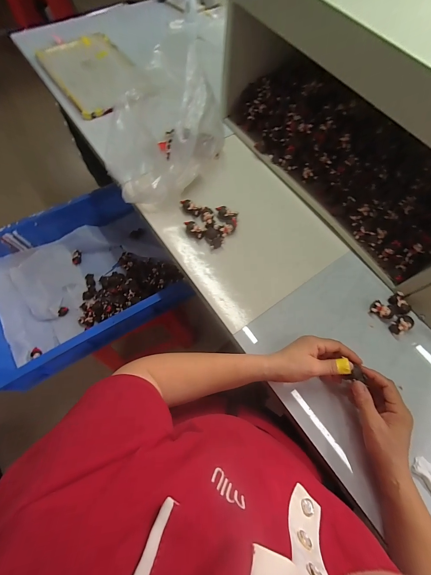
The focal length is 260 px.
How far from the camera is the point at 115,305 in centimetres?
71.2

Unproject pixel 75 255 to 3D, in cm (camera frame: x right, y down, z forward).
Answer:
(-43.4, -9.9, 79.4)

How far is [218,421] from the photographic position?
0.266 metres

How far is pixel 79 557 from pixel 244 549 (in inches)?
3.48

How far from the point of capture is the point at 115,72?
74.6cm

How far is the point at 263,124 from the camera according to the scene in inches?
23.66

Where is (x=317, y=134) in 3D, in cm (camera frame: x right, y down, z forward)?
(21.6, -32.5, 54.2)

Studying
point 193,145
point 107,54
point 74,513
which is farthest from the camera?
point 107,54

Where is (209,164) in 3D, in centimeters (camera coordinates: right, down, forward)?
(-1.3, -28.0, 58.1)

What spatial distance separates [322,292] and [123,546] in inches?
17.93

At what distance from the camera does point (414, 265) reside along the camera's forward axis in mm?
465

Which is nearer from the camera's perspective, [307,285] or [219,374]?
[219,374]

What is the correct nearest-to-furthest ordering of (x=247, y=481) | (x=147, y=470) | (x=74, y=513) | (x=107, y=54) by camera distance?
(x=74, y=513) < (x=147, y=470) < (x=247, y=481) < (x=107, y=54)

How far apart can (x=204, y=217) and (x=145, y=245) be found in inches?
15.04

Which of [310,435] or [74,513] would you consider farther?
[310,435]

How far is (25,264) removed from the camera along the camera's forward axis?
0.758 metres

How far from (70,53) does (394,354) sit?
108.5cm

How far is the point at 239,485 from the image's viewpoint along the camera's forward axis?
0.679ft

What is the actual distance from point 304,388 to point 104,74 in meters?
0.965

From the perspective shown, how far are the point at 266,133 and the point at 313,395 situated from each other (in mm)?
561

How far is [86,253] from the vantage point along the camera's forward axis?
2.660 feet

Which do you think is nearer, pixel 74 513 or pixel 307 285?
pixel 74 513

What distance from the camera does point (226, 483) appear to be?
0.659 feet
